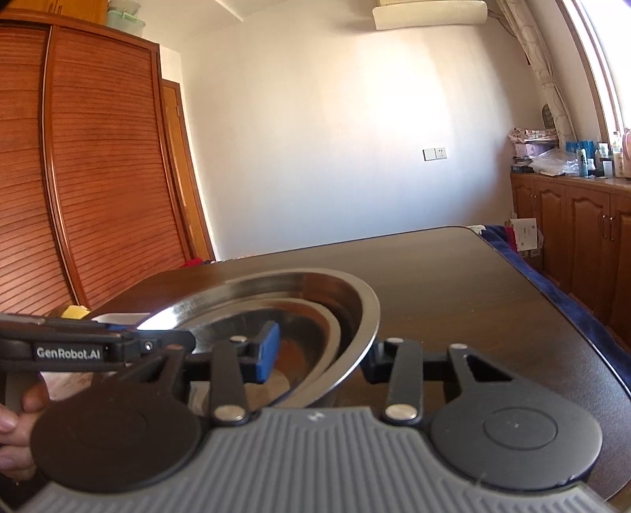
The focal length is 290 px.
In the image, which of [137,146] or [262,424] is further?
[137,146]

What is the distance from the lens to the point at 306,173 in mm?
2024

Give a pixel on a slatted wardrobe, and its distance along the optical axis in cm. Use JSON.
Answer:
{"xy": [99, 178], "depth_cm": 85.1}

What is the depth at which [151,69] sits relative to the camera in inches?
41.95

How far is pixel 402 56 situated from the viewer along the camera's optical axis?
1.605 meters

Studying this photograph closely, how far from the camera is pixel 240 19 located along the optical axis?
1.694 m

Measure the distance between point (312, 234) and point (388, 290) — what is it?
190.5 centimetres

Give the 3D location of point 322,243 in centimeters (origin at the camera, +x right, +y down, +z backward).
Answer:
(2.7, -12.1, -215.7)

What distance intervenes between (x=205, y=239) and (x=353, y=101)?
1570 mm

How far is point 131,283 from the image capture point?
995 millimetres

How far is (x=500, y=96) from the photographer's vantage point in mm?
1512

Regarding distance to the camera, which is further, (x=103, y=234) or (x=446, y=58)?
(x=446, y=58)

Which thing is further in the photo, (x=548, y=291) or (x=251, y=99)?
(x=251, y=99)

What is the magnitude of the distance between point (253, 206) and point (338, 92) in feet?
3.520

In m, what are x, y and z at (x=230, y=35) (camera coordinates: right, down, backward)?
(-0.738, -1.869, -1.786)

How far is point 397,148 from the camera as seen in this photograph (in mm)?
1831

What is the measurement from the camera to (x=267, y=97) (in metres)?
1.903

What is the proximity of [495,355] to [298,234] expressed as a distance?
2.066 m
